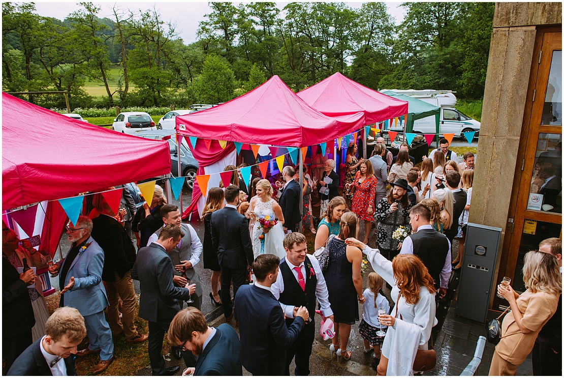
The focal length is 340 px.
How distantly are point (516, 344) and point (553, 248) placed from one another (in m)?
1.02

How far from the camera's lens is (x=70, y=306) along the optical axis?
372 cm

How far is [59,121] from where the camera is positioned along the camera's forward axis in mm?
4434

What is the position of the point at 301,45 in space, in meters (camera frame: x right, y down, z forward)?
(2.26, -16.61, 39.53)

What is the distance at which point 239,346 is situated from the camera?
2594mm

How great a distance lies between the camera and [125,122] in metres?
19.4

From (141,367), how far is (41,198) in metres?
2.22

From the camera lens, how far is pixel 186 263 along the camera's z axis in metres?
4.14

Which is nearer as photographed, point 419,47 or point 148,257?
point 148,257

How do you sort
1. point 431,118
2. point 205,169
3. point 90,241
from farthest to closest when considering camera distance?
point 431,118 > point 205,169 > point 90,241

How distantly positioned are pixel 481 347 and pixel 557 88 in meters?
3.20

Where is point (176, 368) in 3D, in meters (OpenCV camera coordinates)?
(-1.20, 2.04, 3.89)

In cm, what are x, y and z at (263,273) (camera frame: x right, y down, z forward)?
(-15, 68, 275)

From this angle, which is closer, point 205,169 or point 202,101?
point 205,169

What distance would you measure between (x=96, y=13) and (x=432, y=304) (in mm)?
41141

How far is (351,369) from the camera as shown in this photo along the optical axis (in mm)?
3898

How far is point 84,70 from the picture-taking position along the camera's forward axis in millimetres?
32875

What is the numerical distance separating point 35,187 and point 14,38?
49007mm

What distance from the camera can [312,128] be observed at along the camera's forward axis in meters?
6.32

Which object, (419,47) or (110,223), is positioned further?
(419,47)

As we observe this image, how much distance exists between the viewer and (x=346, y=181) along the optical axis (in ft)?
28.1

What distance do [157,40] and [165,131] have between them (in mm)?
27274

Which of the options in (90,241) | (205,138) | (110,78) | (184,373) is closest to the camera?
(184,373)
